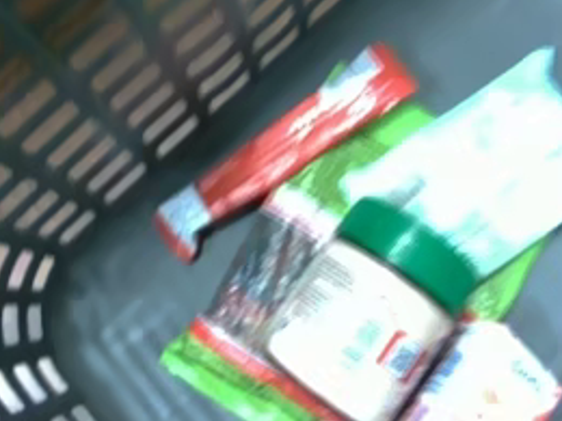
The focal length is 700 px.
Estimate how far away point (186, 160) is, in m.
0.38
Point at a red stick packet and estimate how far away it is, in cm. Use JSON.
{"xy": [375, 83], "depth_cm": 36.5}
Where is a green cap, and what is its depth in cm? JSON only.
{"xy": [379, 229], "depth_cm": 29.8}
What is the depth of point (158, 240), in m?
0.38
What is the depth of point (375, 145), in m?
0.37
